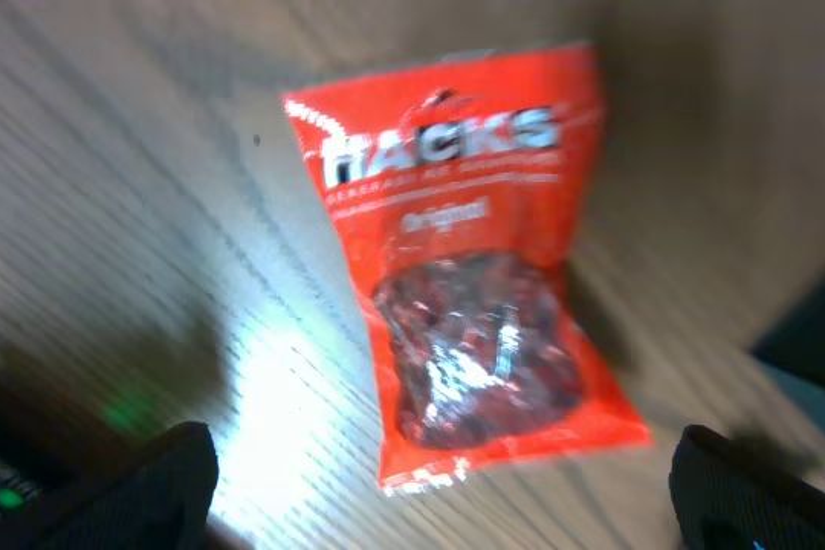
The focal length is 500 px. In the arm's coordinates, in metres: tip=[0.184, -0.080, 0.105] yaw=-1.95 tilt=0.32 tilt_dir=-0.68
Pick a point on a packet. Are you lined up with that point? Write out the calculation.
Packet: at (451, 145)
Going straight down, the gripper lands at: (413, 331)
Offset right in the picture ≈ 0.014 m
Offset up in the picture ≈ 0.066 m
Picture right, in the arm's axes = (cos(yaw), sin(yaw)) = (cos(-1.95), sin(-1.95)) = (-0.370, -0.929)
Picture up, in the arm's axes = (-sin(yaw), cos(yaw)) = (0.929, -0.370)
Move = offset right × picture right + offset up × picture up = 0.014 × (-0.370, -0.929) + 0.066 × (0.929, -0.370) = (0.056, -0.037) m
New position = tip + move = (0.184, -0.080) + (0.056, -0.037) = (0.240, -0.117) m
Length of the move = √(0.056² + (-0.037)²) = 0.067 m
Lined up (within 0.02 m)? 0.067 ≥ 0.02, so no
